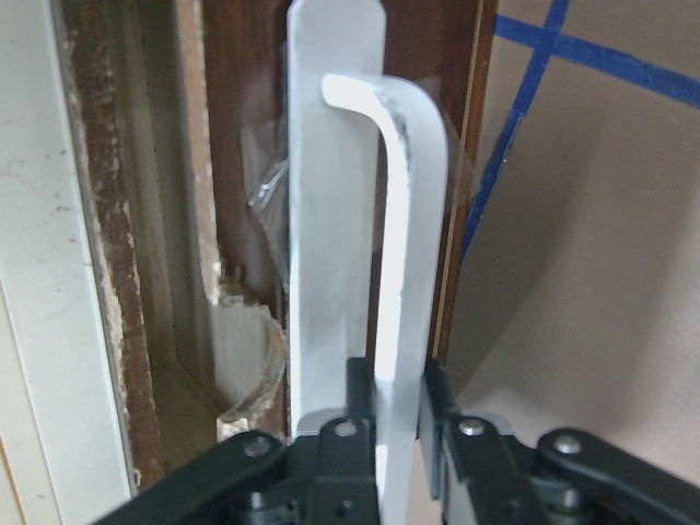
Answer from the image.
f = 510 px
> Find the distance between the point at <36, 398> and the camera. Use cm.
I'd say 18.3 centimeters.
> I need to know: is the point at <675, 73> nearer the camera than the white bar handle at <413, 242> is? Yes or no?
No.
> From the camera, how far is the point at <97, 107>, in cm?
The camera is 15.8 centimeters from the point at <97, 107>.
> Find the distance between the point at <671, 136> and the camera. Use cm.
I'd estimate 21.9 centimeters.
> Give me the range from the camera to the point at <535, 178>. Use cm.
The depth is 27.2 centimeters.
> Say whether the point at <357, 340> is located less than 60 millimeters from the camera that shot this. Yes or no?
No.
